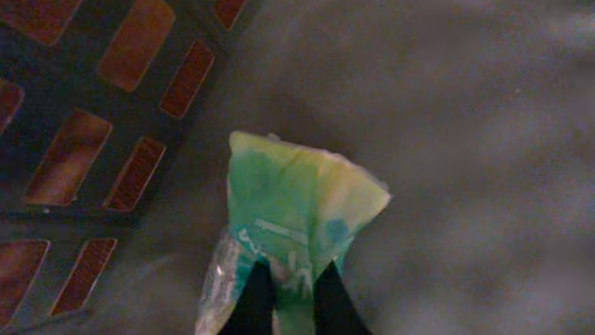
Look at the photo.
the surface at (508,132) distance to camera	11 centimetres
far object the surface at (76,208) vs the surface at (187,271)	the surface at (187,271)
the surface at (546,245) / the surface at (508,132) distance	4 centimetres
